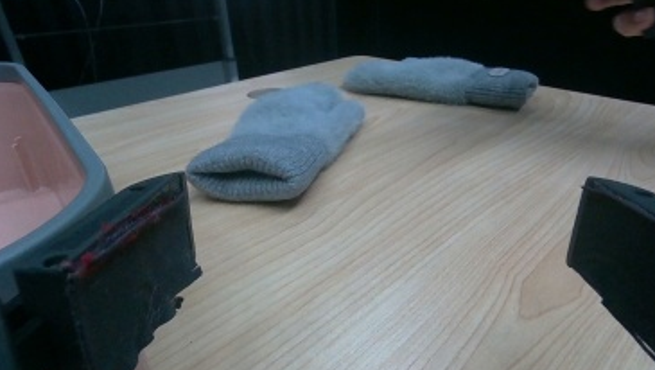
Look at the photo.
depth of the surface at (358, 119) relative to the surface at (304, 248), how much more Something like 0.134 m.
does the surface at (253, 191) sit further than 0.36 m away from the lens no
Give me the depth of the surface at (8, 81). 0.258 m from the camera.
